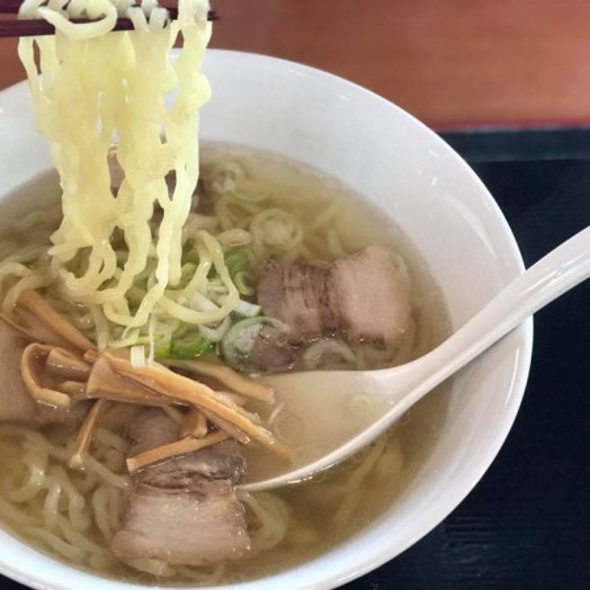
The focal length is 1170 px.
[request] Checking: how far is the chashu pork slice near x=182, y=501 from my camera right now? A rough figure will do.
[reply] around 35 centimeters
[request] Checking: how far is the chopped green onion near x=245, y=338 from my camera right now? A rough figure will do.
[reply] around 39 centimeters
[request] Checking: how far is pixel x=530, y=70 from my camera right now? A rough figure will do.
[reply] around 51 centimeters
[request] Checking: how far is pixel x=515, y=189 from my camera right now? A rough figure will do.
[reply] around 45 centimeters
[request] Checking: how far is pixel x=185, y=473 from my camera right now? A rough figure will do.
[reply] around 36 centimeters
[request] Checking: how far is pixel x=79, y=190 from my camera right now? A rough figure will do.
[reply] around 37 centimeters
